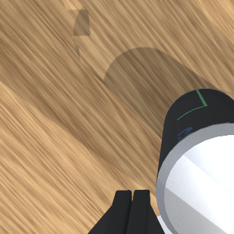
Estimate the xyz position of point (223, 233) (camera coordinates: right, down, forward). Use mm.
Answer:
(48, 53, 125)

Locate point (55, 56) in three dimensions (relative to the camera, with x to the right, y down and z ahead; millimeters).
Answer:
(-50, -50, 248)

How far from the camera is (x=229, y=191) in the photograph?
120 millimetres

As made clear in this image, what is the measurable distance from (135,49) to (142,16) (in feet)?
0.086

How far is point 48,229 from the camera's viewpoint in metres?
0.289

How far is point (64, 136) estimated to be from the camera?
0.264 m

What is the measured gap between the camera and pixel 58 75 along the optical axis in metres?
0.252

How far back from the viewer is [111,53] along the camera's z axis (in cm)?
23.9

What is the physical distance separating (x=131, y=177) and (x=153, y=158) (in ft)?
0.091

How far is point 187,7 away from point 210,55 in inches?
1.63

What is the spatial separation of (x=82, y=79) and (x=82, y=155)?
0.224 ft

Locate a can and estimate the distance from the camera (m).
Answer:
(225, 172), 0.119 m

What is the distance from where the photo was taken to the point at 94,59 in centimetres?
24.3

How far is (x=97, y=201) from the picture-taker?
0.894ft

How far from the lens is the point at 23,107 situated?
0.264m
